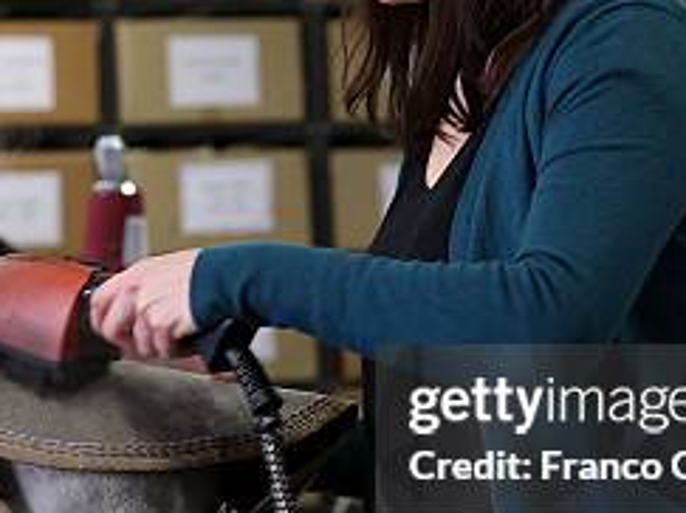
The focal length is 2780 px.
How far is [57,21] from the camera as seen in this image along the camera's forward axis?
7364 millimetres

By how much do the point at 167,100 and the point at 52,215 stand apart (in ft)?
1.67

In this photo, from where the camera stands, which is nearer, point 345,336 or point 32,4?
point 345,336

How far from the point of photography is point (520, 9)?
1629 mm

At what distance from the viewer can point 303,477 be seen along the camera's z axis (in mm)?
1611

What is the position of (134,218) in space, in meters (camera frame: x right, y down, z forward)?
(-0.23, -0.04, 3.02)

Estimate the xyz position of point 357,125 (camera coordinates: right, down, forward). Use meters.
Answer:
(0.04, -0.37, 7.78)

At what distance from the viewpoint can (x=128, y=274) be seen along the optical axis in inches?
56.8

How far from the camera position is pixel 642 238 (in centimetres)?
149

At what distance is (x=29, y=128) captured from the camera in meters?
7.32

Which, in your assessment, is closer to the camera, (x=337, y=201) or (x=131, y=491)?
(x=131, y=491)

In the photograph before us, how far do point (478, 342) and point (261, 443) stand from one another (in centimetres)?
13

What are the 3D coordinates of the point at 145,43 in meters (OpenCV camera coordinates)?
(-0.53, -0.57, 7.44)

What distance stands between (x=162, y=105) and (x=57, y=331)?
19.9ft

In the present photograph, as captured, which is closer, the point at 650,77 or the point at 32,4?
the point at 650,77

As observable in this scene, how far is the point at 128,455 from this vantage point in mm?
1420

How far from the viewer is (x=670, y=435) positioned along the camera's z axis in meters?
1.56

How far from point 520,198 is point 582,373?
0.36ft

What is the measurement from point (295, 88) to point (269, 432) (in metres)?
6.18

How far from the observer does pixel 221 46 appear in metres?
7.57

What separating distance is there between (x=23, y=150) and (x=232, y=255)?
19.7ft
